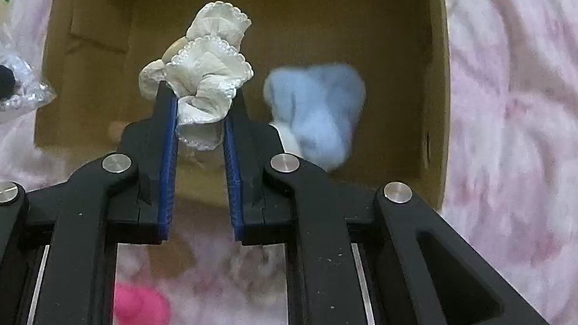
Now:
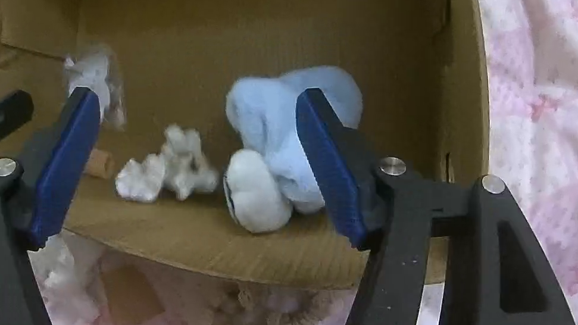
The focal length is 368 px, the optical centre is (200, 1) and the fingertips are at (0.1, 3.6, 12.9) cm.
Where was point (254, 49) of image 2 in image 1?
[285, 46]
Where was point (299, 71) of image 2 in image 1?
[320, 65]
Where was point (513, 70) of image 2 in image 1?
[491, 78]
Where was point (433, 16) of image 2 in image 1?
[423, 31]
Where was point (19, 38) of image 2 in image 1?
[85, 29]
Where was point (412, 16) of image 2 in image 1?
[408, 31]
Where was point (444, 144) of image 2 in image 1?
[425, 129]
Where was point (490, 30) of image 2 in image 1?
[474, 43]
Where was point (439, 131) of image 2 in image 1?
[422, 118]
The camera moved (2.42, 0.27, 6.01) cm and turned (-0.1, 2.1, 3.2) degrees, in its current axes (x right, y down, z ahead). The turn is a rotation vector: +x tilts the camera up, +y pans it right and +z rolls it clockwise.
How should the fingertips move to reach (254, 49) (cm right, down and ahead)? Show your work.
In image 1: (285, 46)
Lens distortion: too large to triangulate
Estimated depth ≈ 23.5 cm
Right of the camera = (x - centre x) * depth / focal length = (254 - 200) * 23.5 / 368 = 3.4 cm
Down from the camera = (y - centre y) * depth / focal length = (49 - 1) * 23.5 / 368 = 3.1 cm
From the fingertips = (right, down, depth) - fingertips = (3.4, 3.1, 23.5) - (0.1, 3.6, 12.9) = (3.3, -0.5, 10.6) cm
Would closing now pinch that exact spot? no
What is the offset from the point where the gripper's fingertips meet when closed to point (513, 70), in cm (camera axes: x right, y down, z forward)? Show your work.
In image 1: (491, 78)
Lens distortion: large, but it has little effect on this depth
Corrected for the turn = (491, 78) rotated by (0.1, -2.1, -3.2) degrees = (473, 60)
Parallax in x = 473 - 513 = -40 px
Pixels from centre = 473 - 200 = 273 px
Depth = (focal length * move right - pixels from centre * move ahead) / parallax = (368 * 2.42 - 273 * 6.01) / (-40) = (890.56 - 1640.73) / (-40) = -750.17 / (-40) = 18.8 cm
Right of the camera ≈ 22.4 cm
Down from the camera ≈ 4.9 cm
From the fingertips = (right, down, depth) - fingertips = (22.4, 4.9, 18.8) - (0.1, 3.6, 12.9) = (22.3, 1.3, 5.9) cm
Would closing now pinch that exact spot? no
